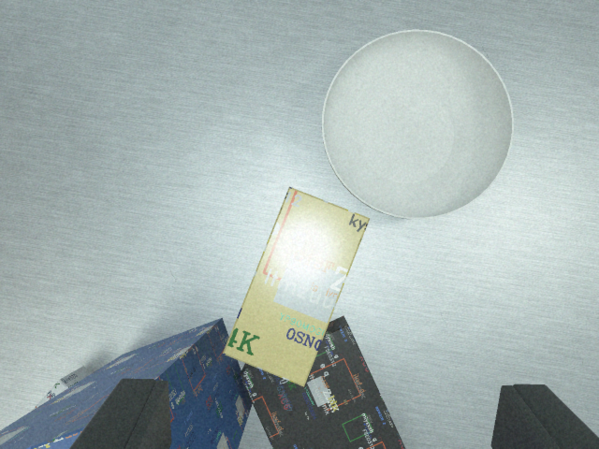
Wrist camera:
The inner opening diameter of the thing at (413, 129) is 5.3 inches.
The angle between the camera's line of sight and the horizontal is 88 degrees.
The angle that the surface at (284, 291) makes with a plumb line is 90 degrees.
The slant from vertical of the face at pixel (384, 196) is 53 degrees.
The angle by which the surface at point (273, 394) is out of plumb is 90 degrees.
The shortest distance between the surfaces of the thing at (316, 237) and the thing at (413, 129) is 0.8 inches.
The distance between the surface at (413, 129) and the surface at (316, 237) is 7.9 inches.
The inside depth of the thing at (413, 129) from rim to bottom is 1.5 inches.
